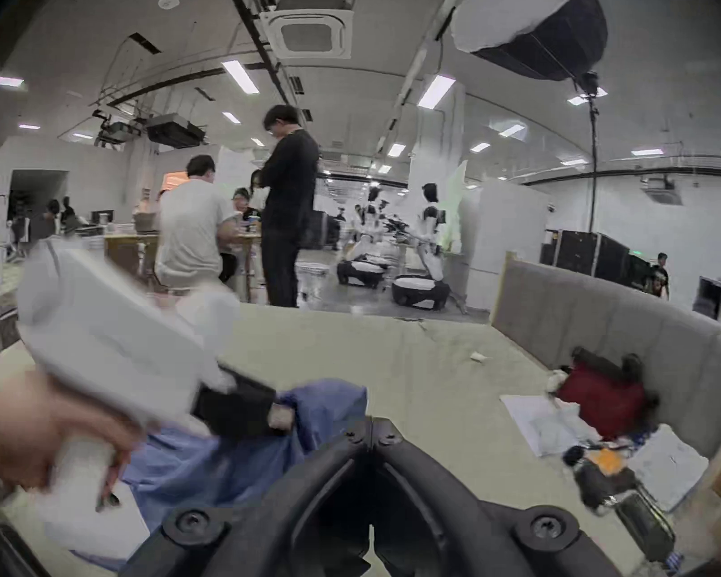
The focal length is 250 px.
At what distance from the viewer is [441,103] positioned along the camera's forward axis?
5.000 metres

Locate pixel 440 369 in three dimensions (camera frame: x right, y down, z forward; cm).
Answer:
(22.9, 23.4, 68.8)

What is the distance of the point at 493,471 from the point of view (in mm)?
325

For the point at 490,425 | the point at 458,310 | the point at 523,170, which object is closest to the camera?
the point at 490,425

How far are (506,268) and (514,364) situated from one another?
0.517 metres

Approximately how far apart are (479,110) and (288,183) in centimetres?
670.6

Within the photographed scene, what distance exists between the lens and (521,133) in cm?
560.4

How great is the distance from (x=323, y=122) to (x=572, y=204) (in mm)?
7924

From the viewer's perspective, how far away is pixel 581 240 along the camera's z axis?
292.2 cm

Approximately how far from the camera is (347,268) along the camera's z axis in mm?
3743

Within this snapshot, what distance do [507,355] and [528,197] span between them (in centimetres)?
286.4

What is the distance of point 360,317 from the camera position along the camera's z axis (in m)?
1.083

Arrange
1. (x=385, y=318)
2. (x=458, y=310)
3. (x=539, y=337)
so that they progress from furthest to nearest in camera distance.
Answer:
(x=458, y=310), (x=385, y=318), (x=539, y=337)

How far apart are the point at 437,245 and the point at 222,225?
95.50 inches

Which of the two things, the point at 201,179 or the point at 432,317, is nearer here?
the point at 201,179

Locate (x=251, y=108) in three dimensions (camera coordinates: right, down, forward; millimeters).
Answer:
(-3265, -5322, 5936)

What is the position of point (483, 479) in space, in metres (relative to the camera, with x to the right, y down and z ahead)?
(0.202, 0.319, 0.312)

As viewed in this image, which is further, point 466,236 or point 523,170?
point 523,170

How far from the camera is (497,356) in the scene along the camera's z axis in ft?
2.591

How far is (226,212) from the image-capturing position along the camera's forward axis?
1.371 meters

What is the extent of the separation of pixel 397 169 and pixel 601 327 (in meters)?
8.265

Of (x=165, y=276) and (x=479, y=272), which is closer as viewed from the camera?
(x=165, y=276)

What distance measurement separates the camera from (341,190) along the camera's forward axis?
7.994 m
